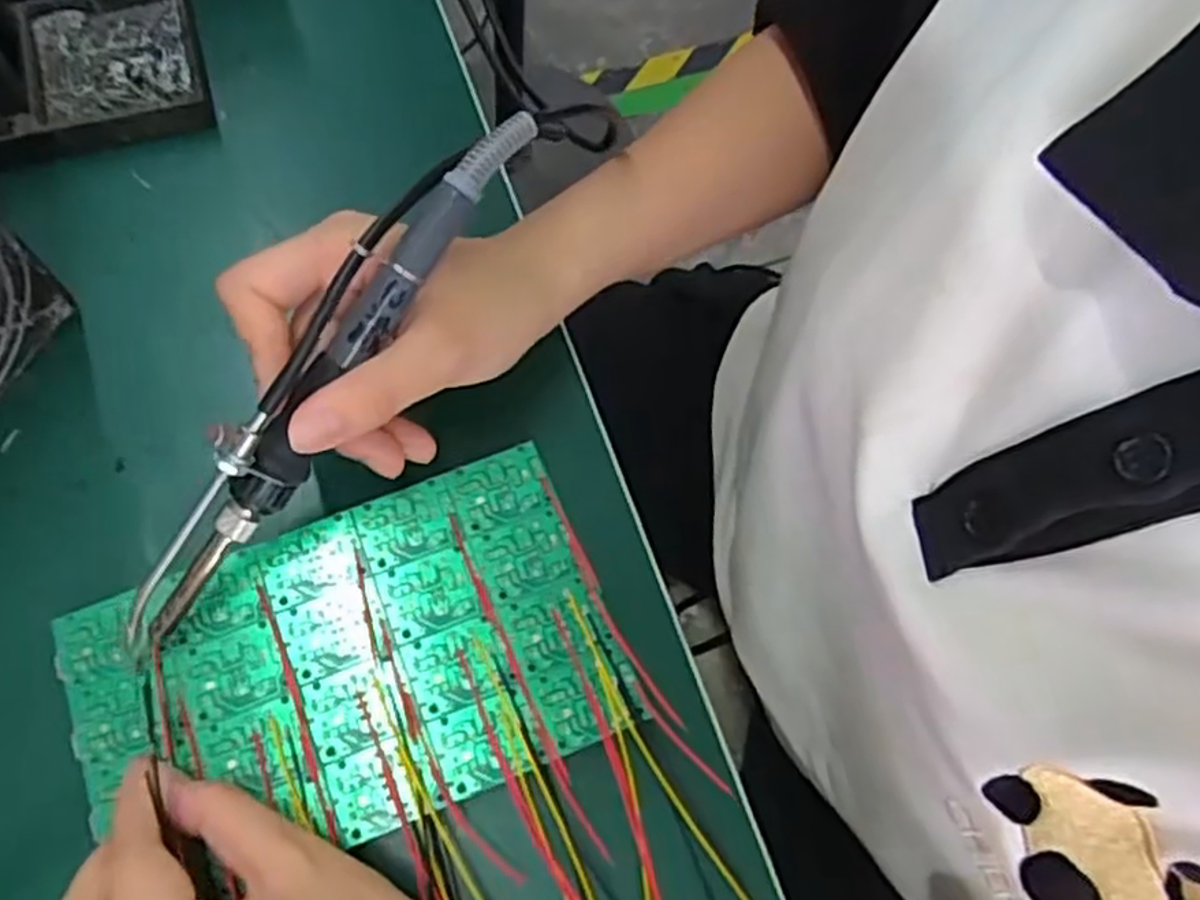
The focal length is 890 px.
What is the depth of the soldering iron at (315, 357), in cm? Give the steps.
Edge pixels: (491, 129), (136, 657)
Physical size across the view ≈ 19.4 cm
Apparent size = √((491 - 136)² + (657 - 129)²) = 636 px
Depth = focal length · physical size / apparent size = 890 · 19.4 / 636 = 27.1 cm
